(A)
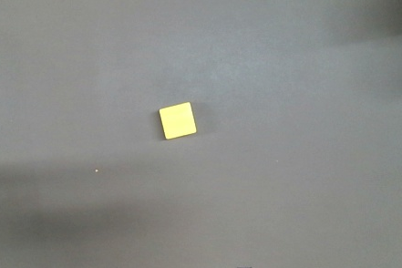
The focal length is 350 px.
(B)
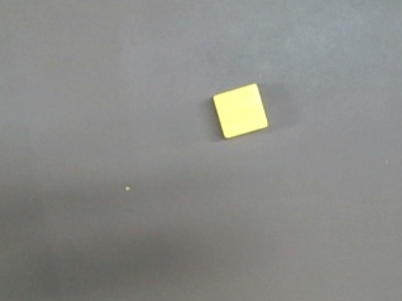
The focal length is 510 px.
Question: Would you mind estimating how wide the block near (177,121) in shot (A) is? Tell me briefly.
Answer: 2.2 in, roughly.

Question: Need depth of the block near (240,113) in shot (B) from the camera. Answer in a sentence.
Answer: Its depth is about 22.1 in.

